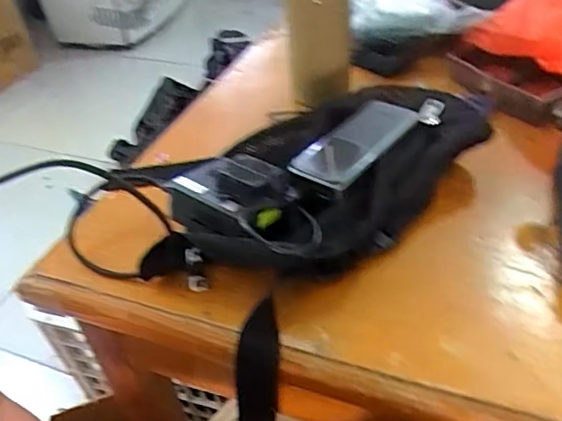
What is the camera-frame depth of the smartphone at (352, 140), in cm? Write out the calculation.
Edge pixels: (310, 181), (400, 106)
True size across the line of sight ~ 9.8 cm
Size in pixels = sqrt((400 - 310)**2 + (181 - 106)**2) = 117 px
Focal length ~ 540 px
Distance from the camera = focal length * true size / size in pixels = 540 * 9.8 / 117 = 45.2 cm
